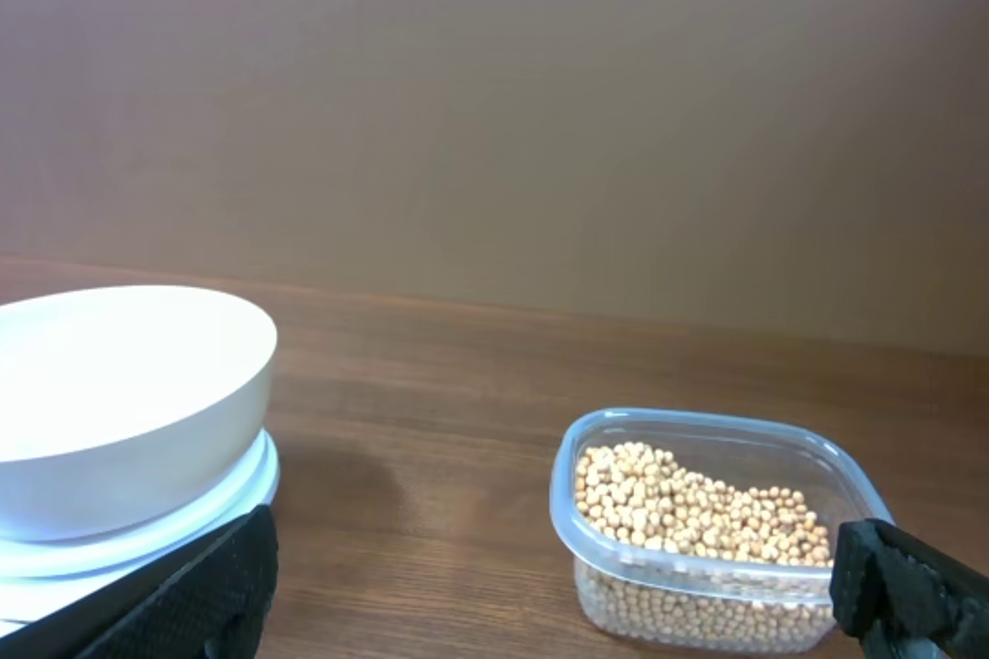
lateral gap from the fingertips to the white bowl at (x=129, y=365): 26 cm to the left
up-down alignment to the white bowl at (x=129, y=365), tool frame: 10 cm down
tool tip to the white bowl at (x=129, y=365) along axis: 24 cm
